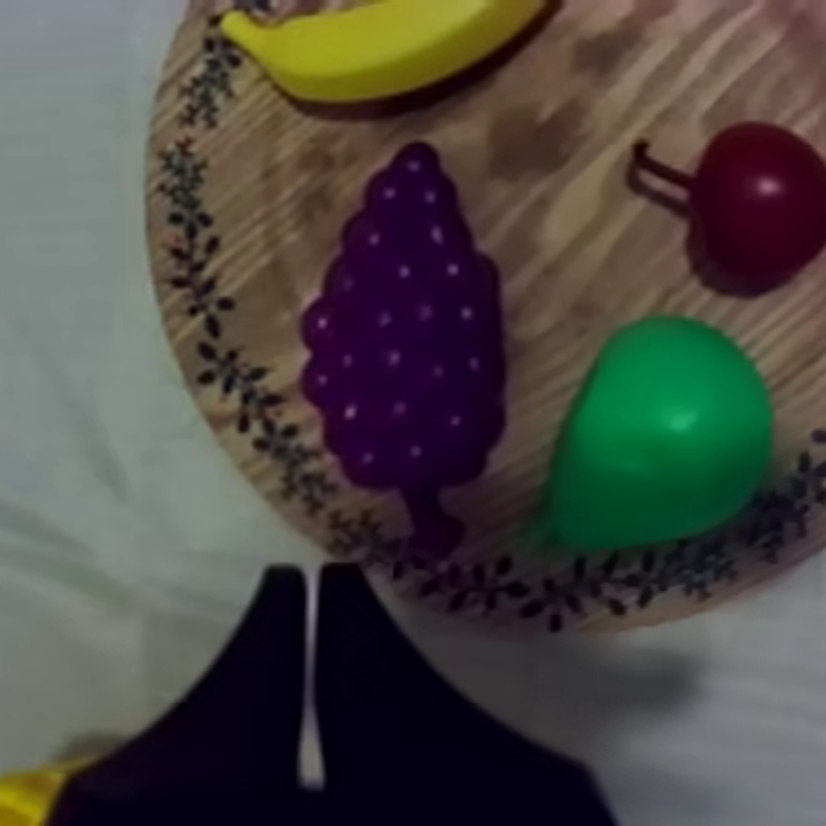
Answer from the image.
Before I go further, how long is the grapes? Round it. roughly 12 cm
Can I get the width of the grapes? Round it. roughly 6 cm
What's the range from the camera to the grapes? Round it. roughly 27 cm
